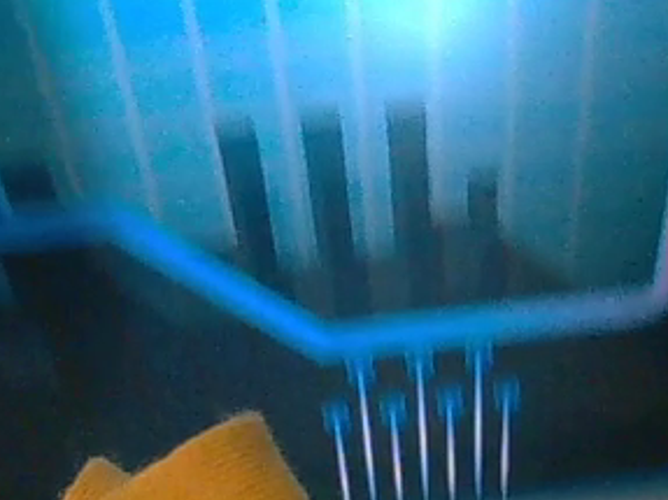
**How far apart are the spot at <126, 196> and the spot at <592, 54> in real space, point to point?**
My estimate is 9.6 inches.

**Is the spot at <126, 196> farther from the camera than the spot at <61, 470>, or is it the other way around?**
The spot at <61, 470> is deeper.

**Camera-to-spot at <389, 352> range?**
Maybe 21.7 inches.

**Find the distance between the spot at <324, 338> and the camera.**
Roughly 21.3 inches.

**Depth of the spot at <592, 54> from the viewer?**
17.9 inches.

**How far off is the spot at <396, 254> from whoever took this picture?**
I'd say 20.2 inches.

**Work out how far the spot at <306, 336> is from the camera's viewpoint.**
Close to 21.2 inches.

